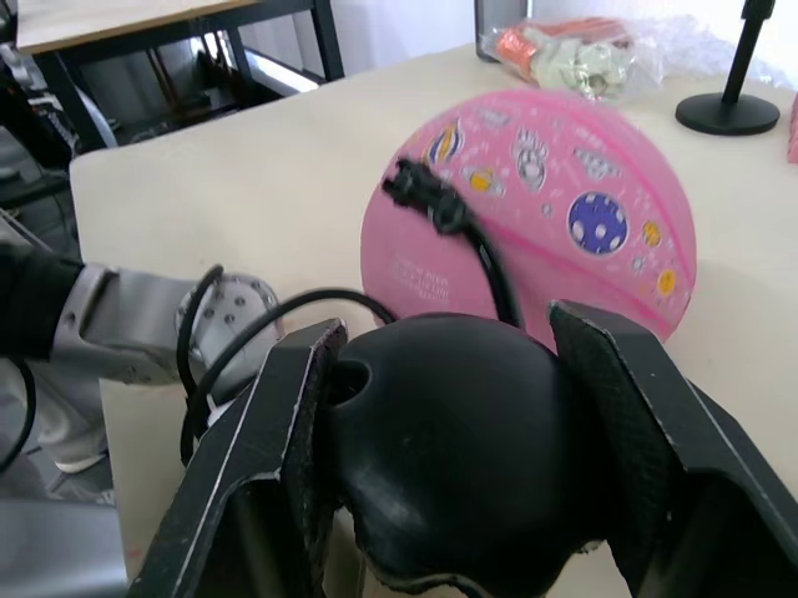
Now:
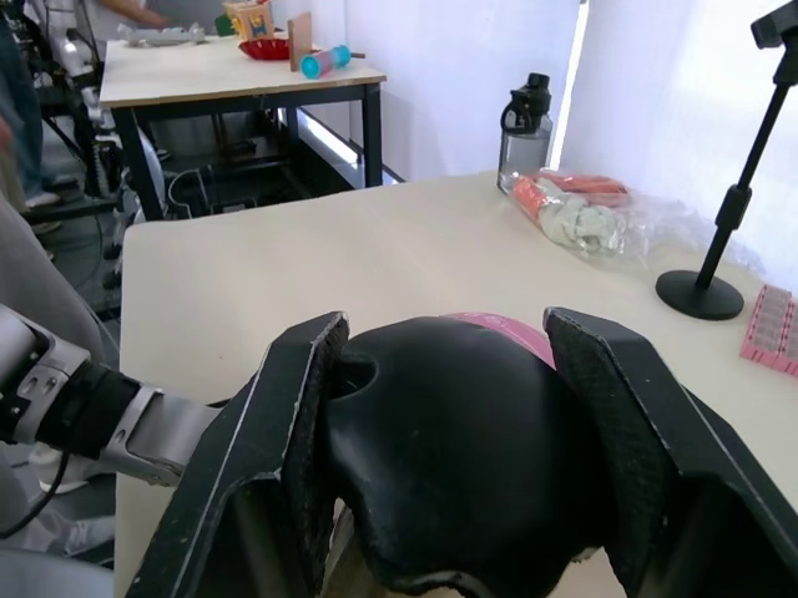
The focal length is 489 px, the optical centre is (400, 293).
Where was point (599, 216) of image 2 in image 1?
[599, 53]
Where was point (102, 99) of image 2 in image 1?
[21, 46]
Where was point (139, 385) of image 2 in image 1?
[82, 264]
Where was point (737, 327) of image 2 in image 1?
[776, 137]
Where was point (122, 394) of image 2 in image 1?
[62, 273]
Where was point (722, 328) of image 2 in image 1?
[759, 140]
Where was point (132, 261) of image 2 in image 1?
[82, 192]
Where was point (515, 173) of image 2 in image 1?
[495, 29]
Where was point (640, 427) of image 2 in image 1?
on the gripper
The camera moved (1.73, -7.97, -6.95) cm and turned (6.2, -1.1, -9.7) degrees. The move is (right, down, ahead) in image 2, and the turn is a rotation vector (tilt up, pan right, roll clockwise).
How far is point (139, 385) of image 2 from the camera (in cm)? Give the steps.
Same point in image 1: (82, 264)
Lens distortion: small
Without the rotation = (82, 264) rotated by (-6.2, 1.1, 9.7) degrees = (102, 265)
Disparity in y = 265 - 385 = -120 px
Pixels from centre = 265 - 293 = -28 px
Depth = (focal length · move down - pixels from centre · move ahead) / disparity = (489 · (-7.97) - (-28) · (-6.95)) / (-120) = (-3897.33 - 194.6) / (-120) = -4091.93 / (-120) = 34.1 cm
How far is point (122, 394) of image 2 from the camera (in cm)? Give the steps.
Same point in image 1: (62, 273)
Lens distortion: small
Without the rotation = (62, 273) rotated by (-6.2, 1.1, 9.7) degrees = (81, 271)
Disparity in y = 271 - 394 = -123 px
Pixels from centre = 271 - 293 = -22 px
Depth = (focal length · move down - pixels from centre · move ahead) / disparity = (489 · (-7.97) - (-22) · (-6.95)) / (-123) = (-3897.33 - 152.9) / (-123) = -4050.23 / (-123) = 32.9 cm
